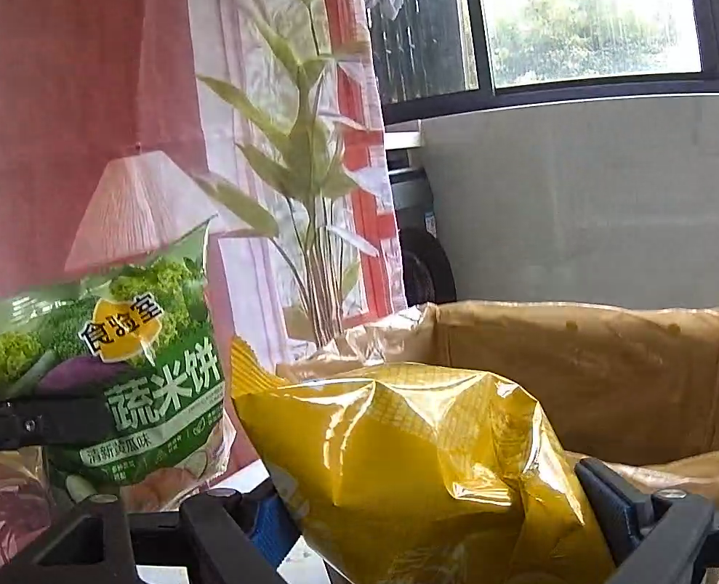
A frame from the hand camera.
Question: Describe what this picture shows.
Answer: A gripper holds a shiny packet in front of a brown-lined container, with another snack bag, a patterned curtain and a window around it.

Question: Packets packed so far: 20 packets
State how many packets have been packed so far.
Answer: 20 packets

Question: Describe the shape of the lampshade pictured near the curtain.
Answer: It is a tapered cone with a flat top, wider at the bottom.

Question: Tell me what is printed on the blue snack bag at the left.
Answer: The snack bag at the left is green rather than blue, and it shows vegetables and Chinese writing.

Question: What is the distance between the camera and the spot near (630, 378), in inches?
Answer: 15.0 inches

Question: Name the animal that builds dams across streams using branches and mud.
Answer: Beavers build dams across streams using branches and mud.

